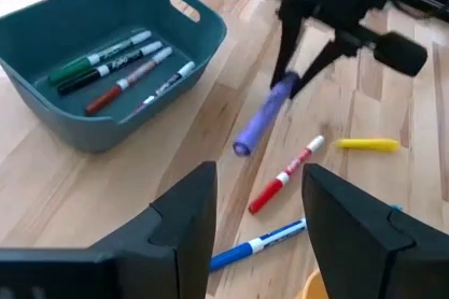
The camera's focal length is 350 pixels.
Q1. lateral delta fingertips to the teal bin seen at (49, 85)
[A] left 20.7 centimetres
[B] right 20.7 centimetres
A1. [A] left 20.7 centimetres

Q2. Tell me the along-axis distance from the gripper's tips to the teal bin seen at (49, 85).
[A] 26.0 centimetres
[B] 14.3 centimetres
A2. [A] 26.0 centimetres

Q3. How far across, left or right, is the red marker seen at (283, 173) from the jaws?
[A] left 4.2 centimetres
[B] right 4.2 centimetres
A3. [B] right 4.2 centimetres

